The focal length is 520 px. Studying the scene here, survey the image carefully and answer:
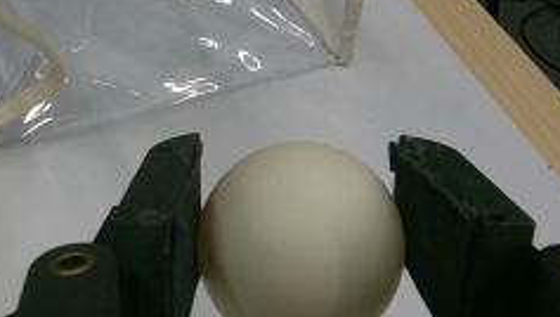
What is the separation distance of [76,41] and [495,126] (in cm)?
28.5

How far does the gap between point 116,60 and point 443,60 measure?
23.6cm

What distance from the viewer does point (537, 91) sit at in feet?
1.41

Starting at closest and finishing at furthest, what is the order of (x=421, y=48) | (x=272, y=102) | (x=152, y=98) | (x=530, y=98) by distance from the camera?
(x=152, y=98) → (x=272, y=102) → (x=421, y=48) → (x=530, y=98)

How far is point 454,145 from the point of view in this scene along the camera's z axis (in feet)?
1.14

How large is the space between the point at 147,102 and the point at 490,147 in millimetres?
227

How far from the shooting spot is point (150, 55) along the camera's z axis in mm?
319

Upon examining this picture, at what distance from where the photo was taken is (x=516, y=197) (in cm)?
33.5

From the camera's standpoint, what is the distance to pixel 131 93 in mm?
301

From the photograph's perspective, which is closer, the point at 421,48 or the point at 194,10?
the point at 194,10

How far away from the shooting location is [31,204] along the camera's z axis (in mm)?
250

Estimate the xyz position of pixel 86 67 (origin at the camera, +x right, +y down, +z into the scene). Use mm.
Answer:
(-116, -55, 302)

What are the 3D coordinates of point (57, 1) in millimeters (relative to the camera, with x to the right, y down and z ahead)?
(-144, -102, 323)

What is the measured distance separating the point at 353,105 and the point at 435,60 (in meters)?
0.09

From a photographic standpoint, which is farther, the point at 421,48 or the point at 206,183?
the point at 421,48

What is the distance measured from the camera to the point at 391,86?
0.36m

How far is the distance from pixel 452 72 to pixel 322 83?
109mm

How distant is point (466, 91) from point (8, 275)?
1.035 feet

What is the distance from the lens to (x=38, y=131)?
0.27 m

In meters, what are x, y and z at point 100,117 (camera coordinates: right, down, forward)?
(-0.102, -0.024, 0.286)

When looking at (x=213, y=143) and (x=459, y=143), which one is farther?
(x=459, y=143)

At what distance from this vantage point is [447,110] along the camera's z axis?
0.36m

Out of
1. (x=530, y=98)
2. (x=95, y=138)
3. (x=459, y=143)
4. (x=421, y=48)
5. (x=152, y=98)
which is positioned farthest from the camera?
(x=530, y=98)
